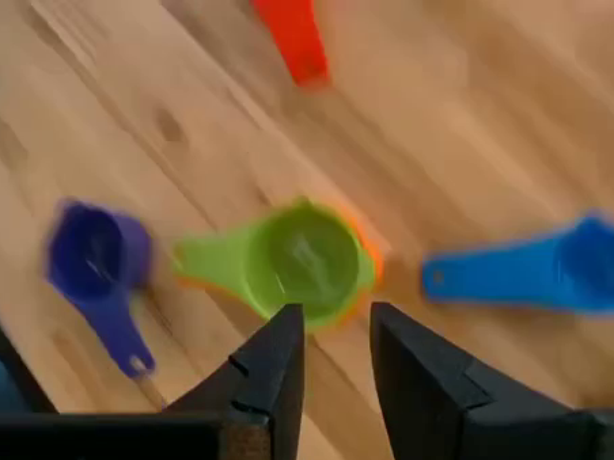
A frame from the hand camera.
Query: How far forward of the tool tip is the green measuring cup at (x=290, y=259), along the tool axis?
a. 10.5 cm
b. 34.9 cm
c. 63.7 cm
d. 19.2 cm
Result: d. 19.2 cm
Query: Side of the blue cup at (x=583, y=270) with respect to the end effector: left or right?
a. right
b. left
Result: a. right
Query: How far ahead of your fingertips is the blue cup at (x=583, y=270), counting only the way the gripper faces?
a. 7.1 cm
b. 15.4 cm
c. 22.7 cm
d. 10.4 cm
Result: b. 15.4 cm
